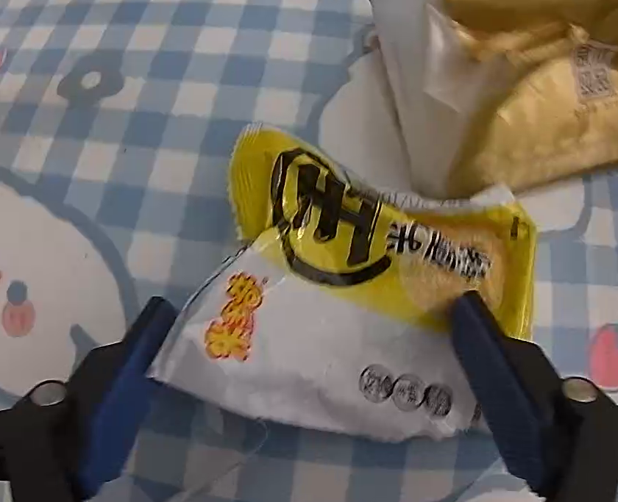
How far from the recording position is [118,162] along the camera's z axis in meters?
0.14

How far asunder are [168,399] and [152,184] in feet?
0.22

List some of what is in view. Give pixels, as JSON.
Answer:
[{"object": "crumpled gold foil bag", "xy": [574, 62]}]

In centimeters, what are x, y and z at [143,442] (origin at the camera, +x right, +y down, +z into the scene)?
(-4.7, 5.6, 11.6)

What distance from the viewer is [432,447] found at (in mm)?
117

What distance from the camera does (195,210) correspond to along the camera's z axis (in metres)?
0.14

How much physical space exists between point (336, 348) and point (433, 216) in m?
0.04

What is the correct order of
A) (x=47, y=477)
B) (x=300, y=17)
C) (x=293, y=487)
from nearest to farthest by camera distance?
(x=47, y=477)
(x=293, y=487)
(x=300, y=17)

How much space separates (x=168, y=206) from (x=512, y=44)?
0.360ft

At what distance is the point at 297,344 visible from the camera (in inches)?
4.07

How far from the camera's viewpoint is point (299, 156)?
0.366 feet

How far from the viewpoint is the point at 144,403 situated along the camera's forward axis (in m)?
0.09

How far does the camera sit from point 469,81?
0.305 feet

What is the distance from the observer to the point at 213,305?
10.2 cm

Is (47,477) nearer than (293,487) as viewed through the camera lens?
Yes

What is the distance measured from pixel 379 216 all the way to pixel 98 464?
0.08 meters

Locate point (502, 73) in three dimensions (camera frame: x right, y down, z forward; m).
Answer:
(0.044, -0.039, 0.090)

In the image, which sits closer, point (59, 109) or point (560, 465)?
point (560, 465)
